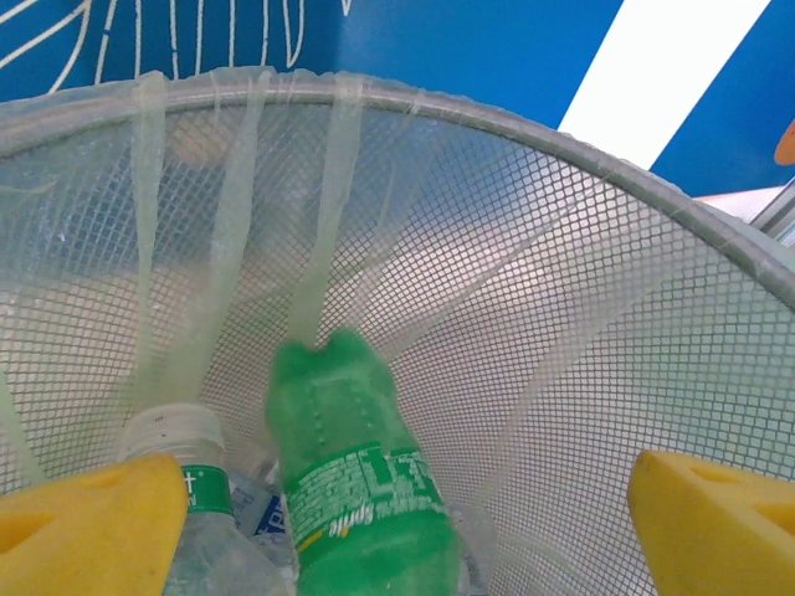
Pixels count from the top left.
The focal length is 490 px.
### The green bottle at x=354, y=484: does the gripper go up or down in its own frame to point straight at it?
down

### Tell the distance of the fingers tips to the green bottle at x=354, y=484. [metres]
0.086 m

